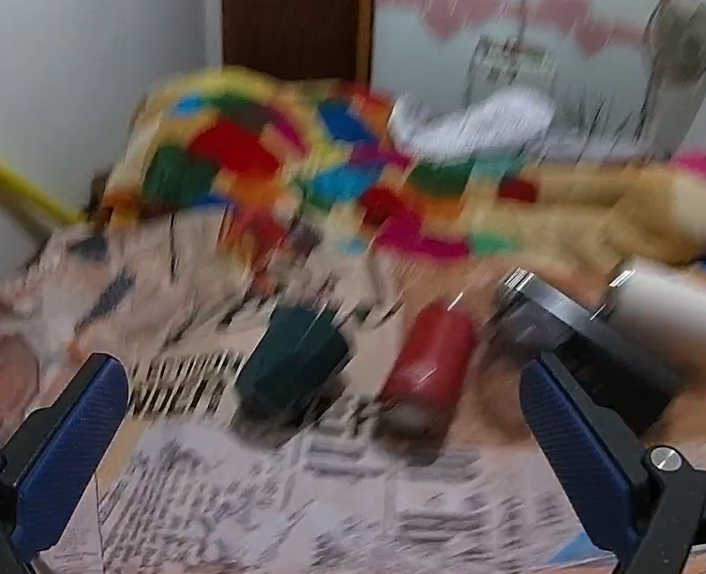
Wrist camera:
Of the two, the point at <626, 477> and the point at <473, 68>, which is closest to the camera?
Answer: The point at <626, 477>.
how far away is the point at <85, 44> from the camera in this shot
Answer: 4.5 ft.
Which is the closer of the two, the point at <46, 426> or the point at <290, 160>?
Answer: The point at <46, 426>.
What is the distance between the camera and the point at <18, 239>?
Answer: 4.0 ft.
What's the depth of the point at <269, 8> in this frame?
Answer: 7.9 ft.
